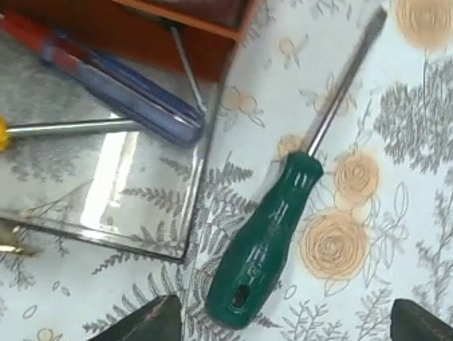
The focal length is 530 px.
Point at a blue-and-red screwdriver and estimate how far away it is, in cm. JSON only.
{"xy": [119, 87], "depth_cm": 24.3}
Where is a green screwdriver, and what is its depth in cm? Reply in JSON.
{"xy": [260, 249], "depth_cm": 26.0}
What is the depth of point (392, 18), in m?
0.302
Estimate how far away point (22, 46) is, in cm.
25.7
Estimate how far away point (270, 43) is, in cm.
28.6
